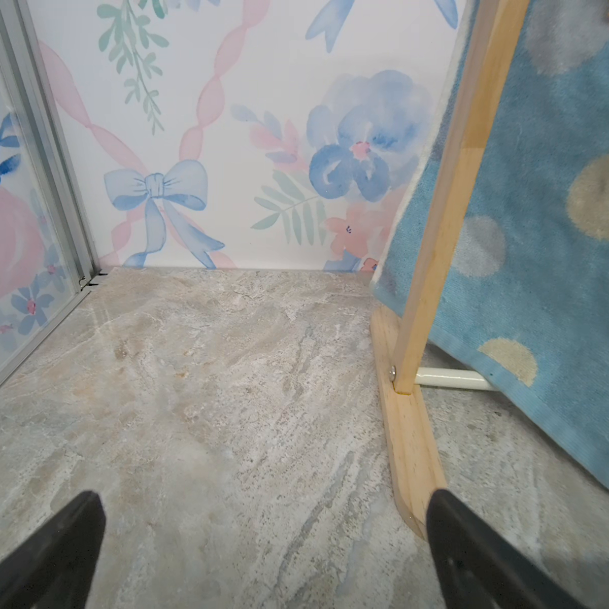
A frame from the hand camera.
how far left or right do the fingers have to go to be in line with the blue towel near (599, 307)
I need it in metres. Right: 0.204 metres.
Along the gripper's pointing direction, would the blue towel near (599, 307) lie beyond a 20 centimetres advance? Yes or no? No.
